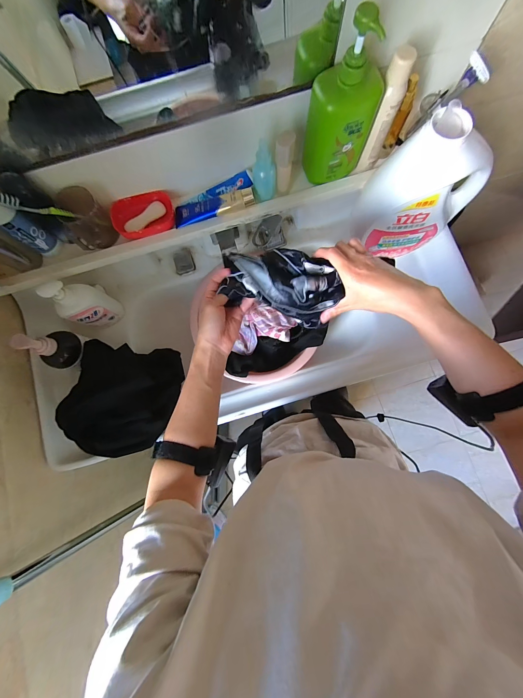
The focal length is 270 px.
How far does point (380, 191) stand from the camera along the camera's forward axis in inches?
19.37

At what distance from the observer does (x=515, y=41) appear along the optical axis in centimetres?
46.2

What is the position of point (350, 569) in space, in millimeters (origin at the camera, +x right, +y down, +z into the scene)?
(63, 154, 190)

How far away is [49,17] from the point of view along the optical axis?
1.240 m

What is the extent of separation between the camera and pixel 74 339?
1.890ft

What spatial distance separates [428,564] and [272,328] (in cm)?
50.6

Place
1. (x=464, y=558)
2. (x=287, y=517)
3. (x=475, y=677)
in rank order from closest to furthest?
(x=475, y=677) → (x=464, y=558) → (x=287, y=517)

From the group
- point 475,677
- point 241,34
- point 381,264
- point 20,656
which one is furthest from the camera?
point 241,34

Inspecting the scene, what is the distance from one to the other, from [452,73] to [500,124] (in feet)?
0.920

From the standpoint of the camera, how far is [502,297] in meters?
1.347

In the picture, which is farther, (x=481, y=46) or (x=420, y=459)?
(x=420, y=459)

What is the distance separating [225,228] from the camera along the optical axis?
54.6 centimetres

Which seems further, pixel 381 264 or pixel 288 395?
pixel 288 395

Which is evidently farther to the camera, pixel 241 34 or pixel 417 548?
pixel 241 34

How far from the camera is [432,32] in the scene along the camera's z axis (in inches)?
15.94

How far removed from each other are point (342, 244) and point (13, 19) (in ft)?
5.057

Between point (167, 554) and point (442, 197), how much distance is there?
0.627 meters

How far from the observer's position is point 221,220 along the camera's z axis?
1.735 ft

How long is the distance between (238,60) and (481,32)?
0.439m

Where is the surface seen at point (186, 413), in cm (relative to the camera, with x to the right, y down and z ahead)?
(-10.3, 8.9, 37.1)

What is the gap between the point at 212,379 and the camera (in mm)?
393

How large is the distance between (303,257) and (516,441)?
1.068 feet

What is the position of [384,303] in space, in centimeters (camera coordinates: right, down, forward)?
(15.7, -5.8, 34.8)
